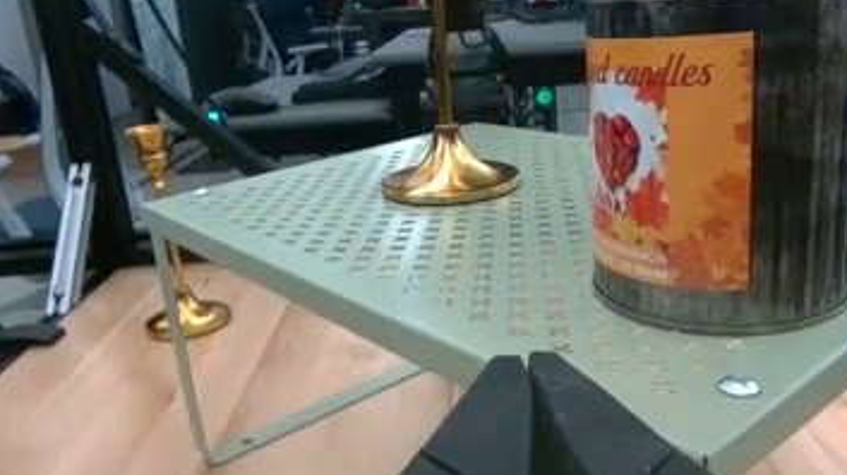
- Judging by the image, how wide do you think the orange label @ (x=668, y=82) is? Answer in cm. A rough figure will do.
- About 4 cm.
